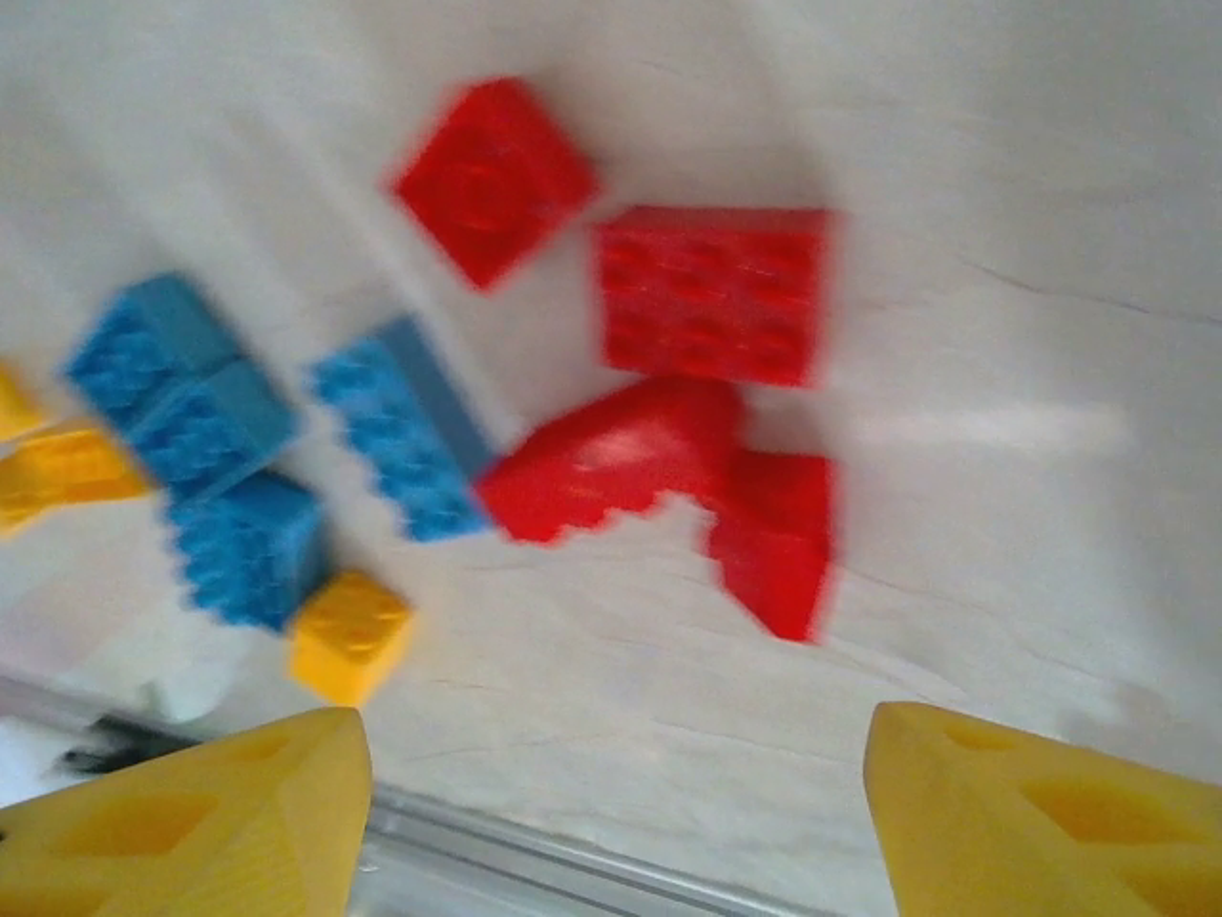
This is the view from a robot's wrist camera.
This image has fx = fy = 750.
Question: To correct an aim that landed on the blue brick at (409, 425) when the red studded plastic brick at (711, 291) was the target, which way in the image should it move, right or left?
Answer: right

Question: If the photo were rotated 360 degrees, which side would the blue brick at (409, 425) end up on, right or left?
Answer: left

Question: If my eyes are on the red studded plastic brick at (711, 291) and I'm where the camera is, should I glance right or left to spot the red lego at (499, 176)?
Answer: left

